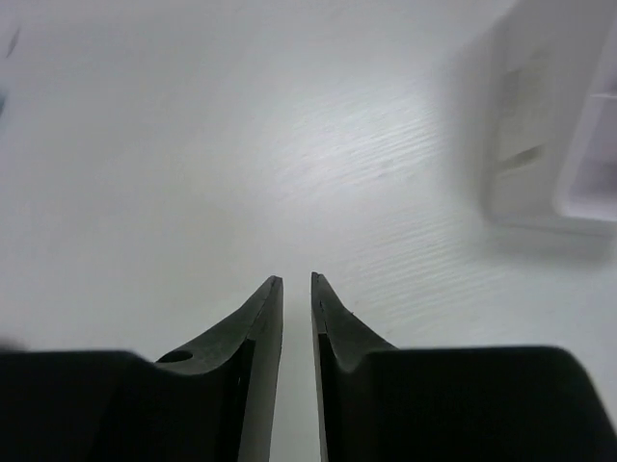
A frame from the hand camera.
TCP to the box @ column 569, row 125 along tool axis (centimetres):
7.7
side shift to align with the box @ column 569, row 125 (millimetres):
right by 132
